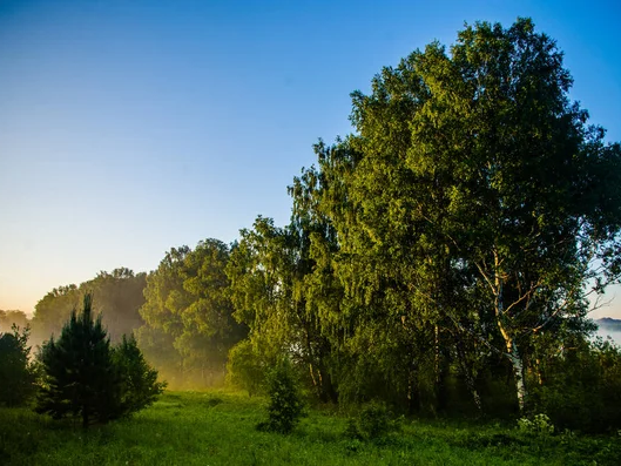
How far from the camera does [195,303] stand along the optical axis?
5161 centimetres

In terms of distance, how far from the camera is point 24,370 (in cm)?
2235

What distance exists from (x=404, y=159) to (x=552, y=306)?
38.5 feet

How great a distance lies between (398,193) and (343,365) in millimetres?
12072

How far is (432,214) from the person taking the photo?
20672 mm

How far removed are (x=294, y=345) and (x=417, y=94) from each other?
19.8 m

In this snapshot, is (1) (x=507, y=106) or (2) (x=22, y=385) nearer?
(1) (x=507, y=106)

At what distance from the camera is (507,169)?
18.0 metres

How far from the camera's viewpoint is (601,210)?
18987 millimetres

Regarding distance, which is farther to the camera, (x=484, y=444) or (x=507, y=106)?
(x=507, y=106)

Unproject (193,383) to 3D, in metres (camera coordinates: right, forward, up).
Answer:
(-17.58, 56.50, -22.59)

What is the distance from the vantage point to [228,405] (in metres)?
28.5

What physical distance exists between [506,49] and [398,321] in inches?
661

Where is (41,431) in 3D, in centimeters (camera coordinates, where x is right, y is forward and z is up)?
(-1068, 1523, -790)

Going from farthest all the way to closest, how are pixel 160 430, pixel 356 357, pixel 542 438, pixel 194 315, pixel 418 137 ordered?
pixel 194 315 → pixel 356 357 → pixel 418 137 → pixel 160 430 → pixel 542 438

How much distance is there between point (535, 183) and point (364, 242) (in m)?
9.53

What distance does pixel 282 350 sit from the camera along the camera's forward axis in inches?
1104

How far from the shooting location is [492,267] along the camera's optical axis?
19912 mm

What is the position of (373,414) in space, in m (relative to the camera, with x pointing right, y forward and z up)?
(2.72, 15.75, -7.79)

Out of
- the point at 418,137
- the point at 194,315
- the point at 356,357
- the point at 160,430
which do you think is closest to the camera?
the point at 160,430

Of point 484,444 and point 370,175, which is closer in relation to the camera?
point 484,444

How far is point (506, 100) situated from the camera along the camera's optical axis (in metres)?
19.0

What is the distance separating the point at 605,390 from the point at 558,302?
4610 millimetres
